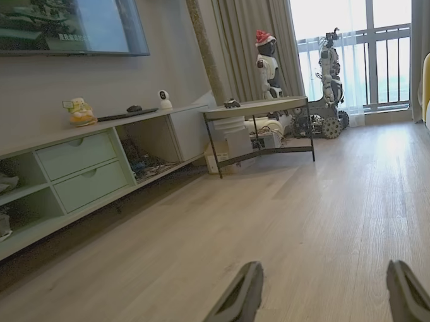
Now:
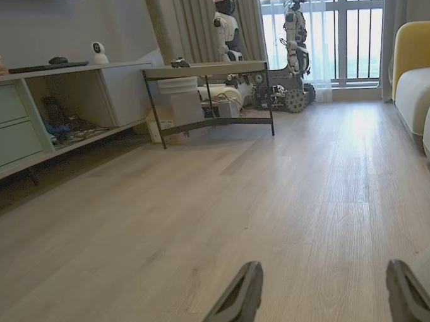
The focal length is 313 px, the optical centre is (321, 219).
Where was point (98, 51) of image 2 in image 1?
[163, 98]
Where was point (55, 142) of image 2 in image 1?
[136, 177]
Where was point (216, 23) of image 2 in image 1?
[259, 64]
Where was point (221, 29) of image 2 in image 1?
[264, 70]
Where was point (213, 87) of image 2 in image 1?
[258, 120]
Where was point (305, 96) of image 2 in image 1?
[340, 122]
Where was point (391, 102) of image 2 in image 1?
[421, 122]
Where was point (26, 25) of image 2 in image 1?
[108, 81]
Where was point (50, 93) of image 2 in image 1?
[128, 136]
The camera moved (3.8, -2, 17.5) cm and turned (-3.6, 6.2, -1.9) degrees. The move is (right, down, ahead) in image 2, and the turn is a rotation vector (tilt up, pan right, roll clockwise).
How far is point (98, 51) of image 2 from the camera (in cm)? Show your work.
In image 1: (163, 98)
Lens distortion: too large to triangulate
Estimated depth ≈ 203.6 cm
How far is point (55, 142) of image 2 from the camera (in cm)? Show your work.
In image 1: (136, 177)
Lens distortion: too large to triangulate
Estimated depth ≈ 154.3 cm
